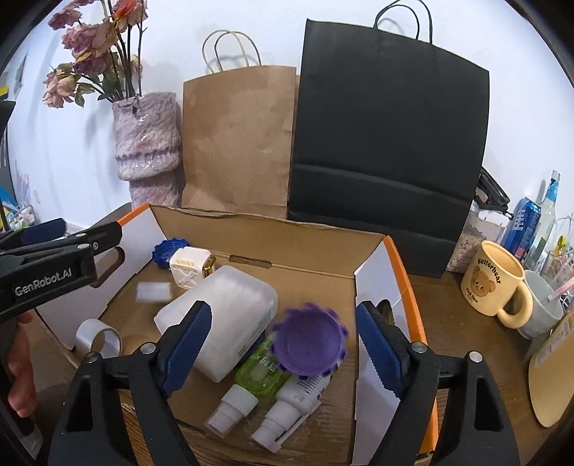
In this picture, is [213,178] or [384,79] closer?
[384,79]

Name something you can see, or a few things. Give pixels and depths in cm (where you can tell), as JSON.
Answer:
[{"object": "green bottle", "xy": [258, 376], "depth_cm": 13.4}, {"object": "black bag", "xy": [387, 151], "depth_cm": 22.1}, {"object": "bear mug", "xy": [494, 283]}, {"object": "open cardboard box", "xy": [373, 272], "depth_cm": 22.5}, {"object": "purple notched cap", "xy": [308, 343]}, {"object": "white plastic case", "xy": [222, 315], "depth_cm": 14.1}]

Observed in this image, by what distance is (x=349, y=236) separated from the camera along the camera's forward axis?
0.240 metres

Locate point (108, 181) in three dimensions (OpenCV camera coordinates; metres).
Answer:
(-0.506, -0.175, 0.468)

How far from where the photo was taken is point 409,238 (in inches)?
10.37

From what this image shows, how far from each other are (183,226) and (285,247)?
143 mm

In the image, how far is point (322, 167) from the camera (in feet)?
0.817

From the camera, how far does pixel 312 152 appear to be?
0.796ft

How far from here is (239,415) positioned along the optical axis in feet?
0.368

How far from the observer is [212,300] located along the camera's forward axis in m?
0.151

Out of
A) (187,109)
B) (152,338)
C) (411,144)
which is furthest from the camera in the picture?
(187,109)

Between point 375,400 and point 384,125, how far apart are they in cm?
26.7

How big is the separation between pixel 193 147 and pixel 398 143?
0.310 meters

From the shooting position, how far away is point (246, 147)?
29.4 cm

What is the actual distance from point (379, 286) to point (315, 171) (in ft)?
0.493

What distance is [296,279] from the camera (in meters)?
0.264

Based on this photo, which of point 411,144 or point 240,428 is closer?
point 240,428

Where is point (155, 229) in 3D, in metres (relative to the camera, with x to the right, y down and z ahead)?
(-0.186, -0.020, 0.281)
